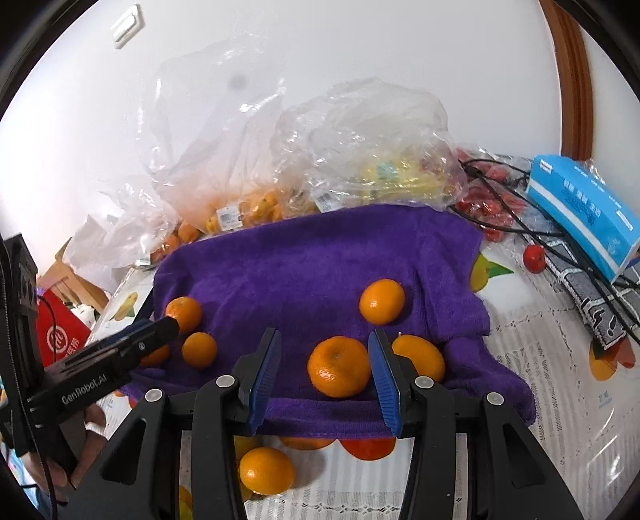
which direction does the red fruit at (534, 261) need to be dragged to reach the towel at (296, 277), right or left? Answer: left
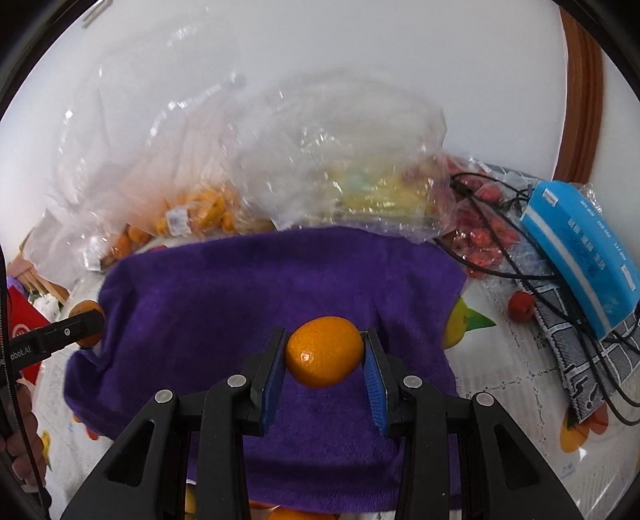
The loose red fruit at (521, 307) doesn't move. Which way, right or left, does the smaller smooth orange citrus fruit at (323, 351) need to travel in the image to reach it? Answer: right
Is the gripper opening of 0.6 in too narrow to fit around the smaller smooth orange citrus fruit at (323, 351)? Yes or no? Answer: yes
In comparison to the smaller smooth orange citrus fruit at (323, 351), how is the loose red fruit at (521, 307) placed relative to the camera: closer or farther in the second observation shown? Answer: farther
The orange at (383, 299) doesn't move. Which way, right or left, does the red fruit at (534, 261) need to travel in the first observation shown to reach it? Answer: left
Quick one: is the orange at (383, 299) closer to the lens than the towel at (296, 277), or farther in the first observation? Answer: closer
